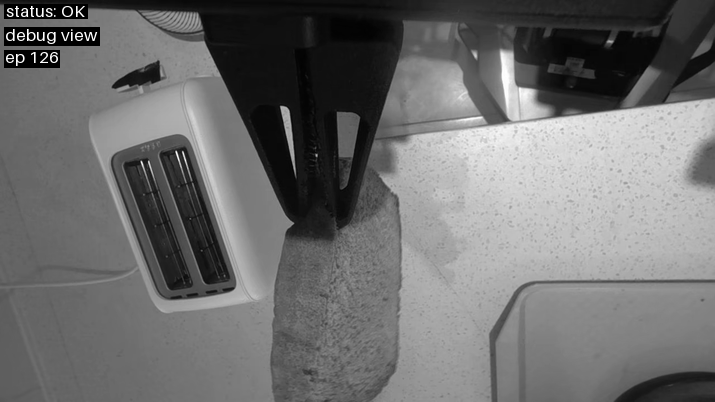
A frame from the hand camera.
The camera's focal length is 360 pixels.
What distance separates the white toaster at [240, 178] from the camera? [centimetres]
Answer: about 33.9 cm
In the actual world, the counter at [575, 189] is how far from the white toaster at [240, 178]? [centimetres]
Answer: about 35.8 cm
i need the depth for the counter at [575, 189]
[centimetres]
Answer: about 40.0 cm
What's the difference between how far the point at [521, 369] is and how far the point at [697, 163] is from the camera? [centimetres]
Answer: about 7.8 cm
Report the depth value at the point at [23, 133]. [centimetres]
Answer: about 55.2 cm
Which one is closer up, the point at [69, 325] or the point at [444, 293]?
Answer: the point at [444, 293]
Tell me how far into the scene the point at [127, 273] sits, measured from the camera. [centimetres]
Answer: about 56.7 cm
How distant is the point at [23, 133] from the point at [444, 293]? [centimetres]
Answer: about 67.3 cm
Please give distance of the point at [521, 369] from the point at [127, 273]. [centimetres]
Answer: about 58.8 cm
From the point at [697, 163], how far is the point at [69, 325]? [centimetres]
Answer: about 92.6 cm
